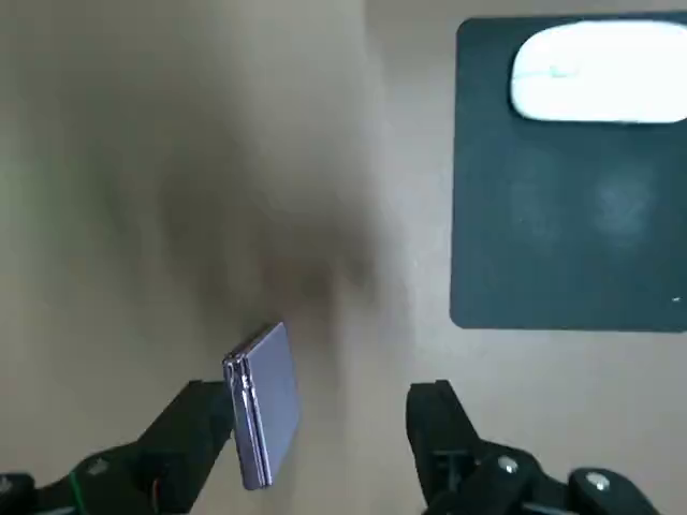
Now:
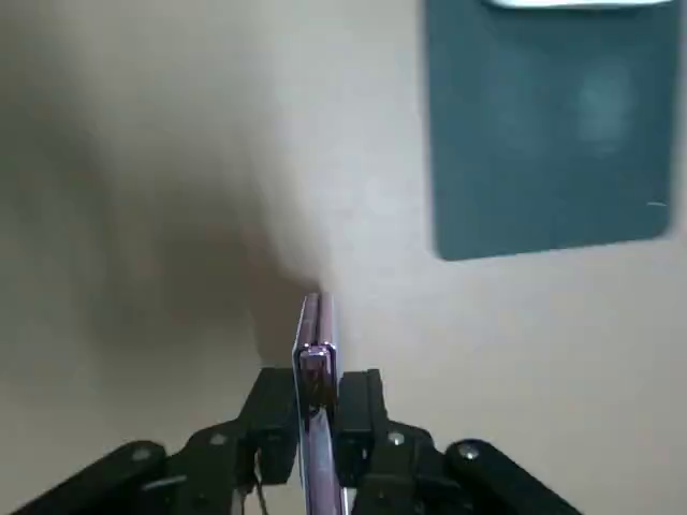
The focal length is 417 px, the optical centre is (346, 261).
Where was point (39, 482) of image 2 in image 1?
hidden
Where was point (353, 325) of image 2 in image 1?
[373, 369]
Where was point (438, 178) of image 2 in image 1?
[460, 255]
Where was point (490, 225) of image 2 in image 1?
[504, 301]
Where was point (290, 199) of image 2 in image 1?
[334, 258]
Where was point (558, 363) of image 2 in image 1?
[562, 438]
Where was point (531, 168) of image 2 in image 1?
[547, 256]
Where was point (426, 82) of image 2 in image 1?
[457, 175]
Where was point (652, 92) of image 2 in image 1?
[672, 199]
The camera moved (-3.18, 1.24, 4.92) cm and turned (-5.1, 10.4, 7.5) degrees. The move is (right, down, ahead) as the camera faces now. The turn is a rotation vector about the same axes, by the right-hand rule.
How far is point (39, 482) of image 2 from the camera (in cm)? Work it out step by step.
Same point in image 1: hidden, so can't triangulate
Estimated depth: about 25.4 cm
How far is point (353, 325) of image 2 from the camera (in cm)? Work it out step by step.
Same point in image 1: (373, 369)
Lens distortion: small
Without the rotation = (373, 369) rotated by (5.1, -10.4, -7.5) degrees = (309, 331)
Parallax in x = 309 - 353 = -44 px
Pixels from centre = 309 - 346 = -37 px
Depth = (focal length * move right - pixels from centre * move ahead) / parallax = (417 * (-3.18) - (-37) * 4.92) / (-44) = (-1326.06 - (-182.04)) / (-44) = -1144.02 / (-44) = 26.0 cm
